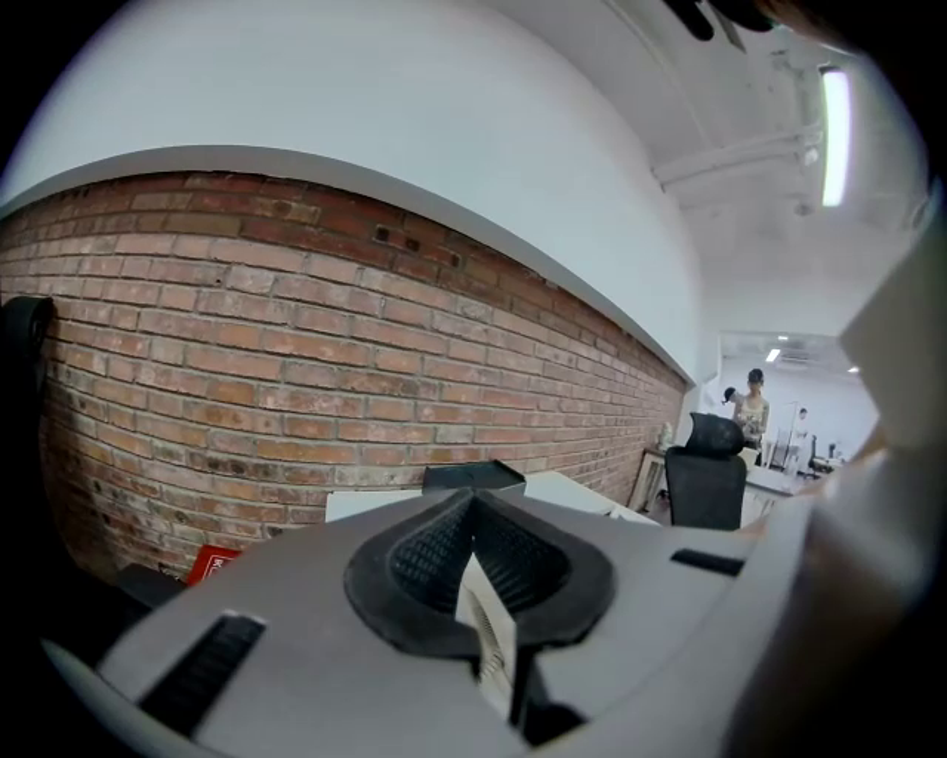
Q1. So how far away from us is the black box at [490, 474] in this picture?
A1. Seen from the camera, the black box at [490, 474] lies at a depth of 58.8 cm.

